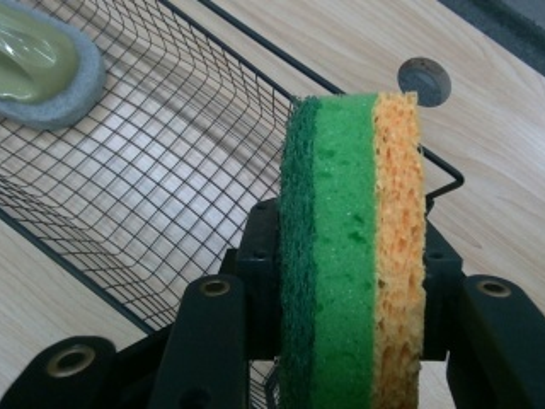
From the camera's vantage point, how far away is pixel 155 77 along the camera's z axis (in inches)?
11.68

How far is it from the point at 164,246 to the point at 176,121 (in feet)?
0.31

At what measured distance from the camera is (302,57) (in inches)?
12.30

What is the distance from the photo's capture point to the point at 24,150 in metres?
0.28

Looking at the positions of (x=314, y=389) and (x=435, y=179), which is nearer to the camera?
(x=314, y=389)

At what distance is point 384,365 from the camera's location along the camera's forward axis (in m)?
0.06

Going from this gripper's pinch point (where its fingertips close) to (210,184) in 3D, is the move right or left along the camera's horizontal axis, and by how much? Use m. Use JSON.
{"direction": "left", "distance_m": 0.062}

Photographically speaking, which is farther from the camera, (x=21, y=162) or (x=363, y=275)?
(x=21, y=162)

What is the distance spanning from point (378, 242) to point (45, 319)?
255mm

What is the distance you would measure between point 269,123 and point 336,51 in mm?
94

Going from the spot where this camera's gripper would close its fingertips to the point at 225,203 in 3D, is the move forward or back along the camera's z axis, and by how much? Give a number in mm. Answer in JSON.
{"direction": "forward", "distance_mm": 164}

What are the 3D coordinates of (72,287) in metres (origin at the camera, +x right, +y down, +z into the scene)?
(-0.132, 0.055, 0.254)

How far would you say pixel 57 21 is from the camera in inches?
10.96

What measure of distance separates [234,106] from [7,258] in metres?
0.19

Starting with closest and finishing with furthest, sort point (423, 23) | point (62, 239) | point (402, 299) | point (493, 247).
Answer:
point (402, 299), point (62, 239), point (493, 247), point (423, 23)

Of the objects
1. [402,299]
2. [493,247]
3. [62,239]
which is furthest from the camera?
[493,247]

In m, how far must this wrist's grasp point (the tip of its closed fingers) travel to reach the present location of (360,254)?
0.05

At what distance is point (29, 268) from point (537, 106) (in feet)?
1.40

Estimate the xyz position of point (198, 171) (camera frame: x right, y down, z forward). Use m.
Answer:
(-0.054, -0.025, 0.278)

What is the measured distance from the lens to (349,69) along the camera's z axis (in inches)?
12.33

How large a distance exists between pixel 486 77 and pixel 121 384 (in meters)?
0.37

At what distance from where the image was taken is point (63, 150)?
0.28 m

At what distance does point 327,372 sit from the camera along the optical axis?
64mm

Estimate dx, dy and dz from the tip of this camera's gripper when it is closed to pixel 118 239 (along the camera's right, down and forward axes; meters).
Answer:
(-0.123, 0.018, 0.151)

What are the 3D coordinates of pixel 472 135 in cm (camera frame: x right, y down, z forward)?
(17.2, -5.9, 30.5)

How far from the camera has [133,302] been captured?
25.1cm
